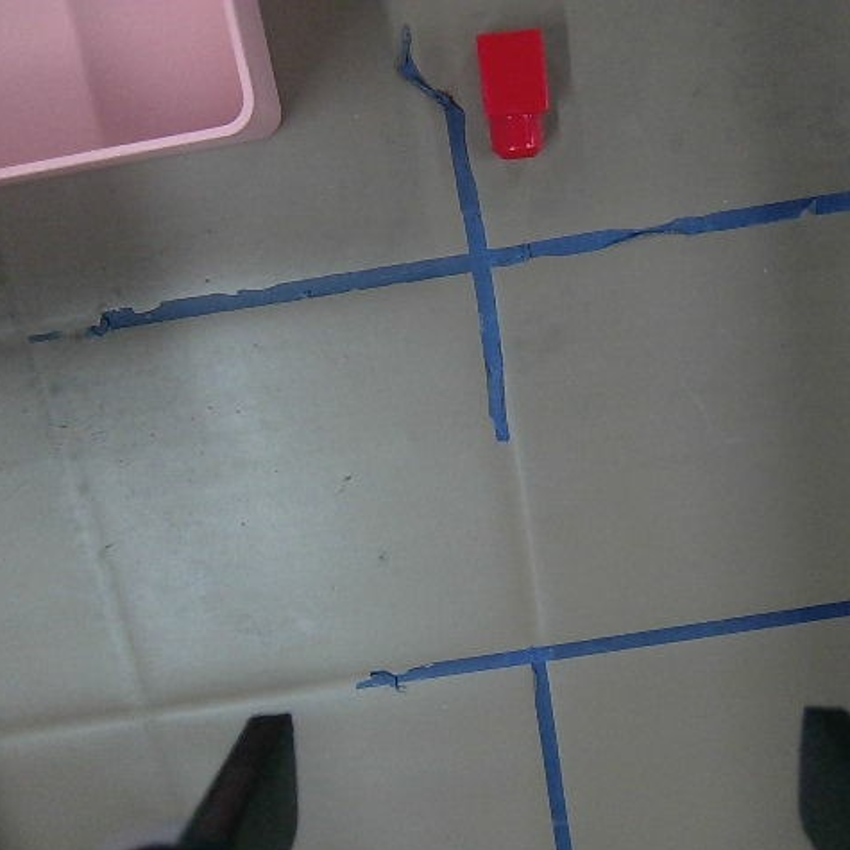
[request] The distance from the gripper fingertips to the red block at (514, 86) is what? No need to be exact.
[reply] approx 33 cm
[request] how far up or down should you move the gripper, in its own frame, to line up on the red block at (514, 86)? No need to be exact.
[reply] 20 cm up
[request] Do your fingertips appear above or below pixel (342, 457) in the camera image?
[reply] below
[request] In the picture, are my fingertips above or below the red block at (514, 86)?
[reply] below
